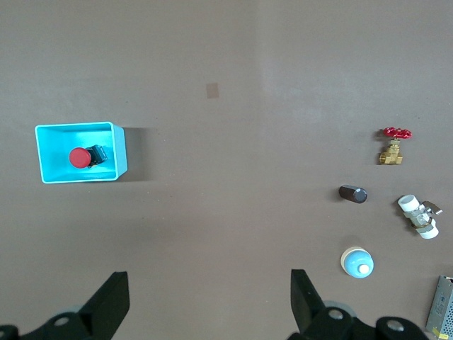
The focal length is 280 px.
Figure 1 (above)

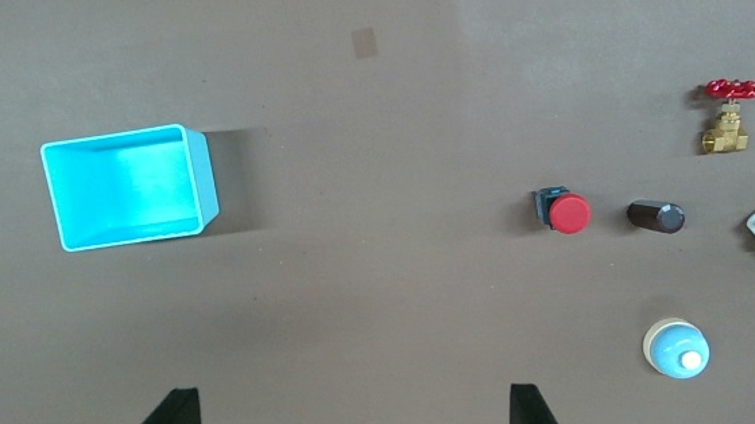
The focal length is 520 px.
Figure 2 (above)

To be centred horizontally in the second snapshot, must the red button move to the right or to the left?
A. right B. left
B.
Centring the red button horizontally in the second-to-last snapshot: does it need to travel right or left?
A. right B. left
A.
